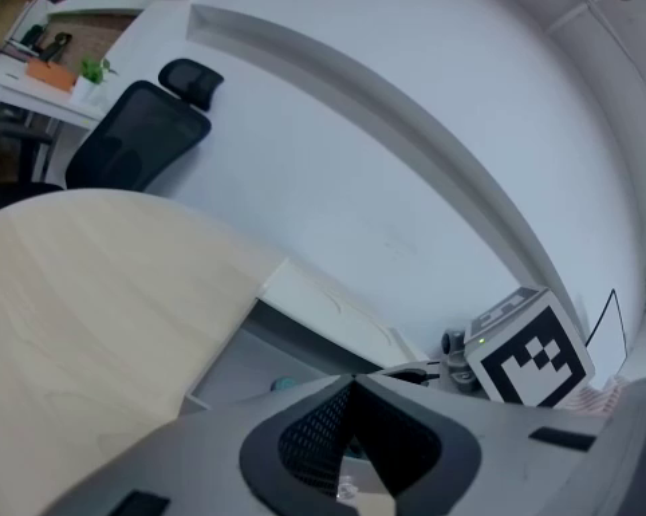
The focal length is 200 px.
<question>I'd like to know how much farther point (x=300, y=102) is than the box at (x=243, y=366) from where the camera is. A rough figure will do. Answer in a sentence.</question>
<answer>That's about 23in.</answer>
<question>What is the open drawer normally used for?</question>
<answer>Storing things</answer>
<question>Less than 50in between the lens and point (x=444, y=204)? (Y/N)</question>
<answer>Y</answer>
<question>Is point (x=425, y=382) nearer the camera than point (x=316, y=193), or is it the reverse? Tell me briefly.</question>
<answer>Point (x=425, y=382), by the look of it.</answer>
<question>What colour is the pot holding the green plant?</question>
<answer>The plant's pot is white.</answer>
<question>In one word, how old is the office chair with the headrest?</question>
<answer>Unknown</answer>
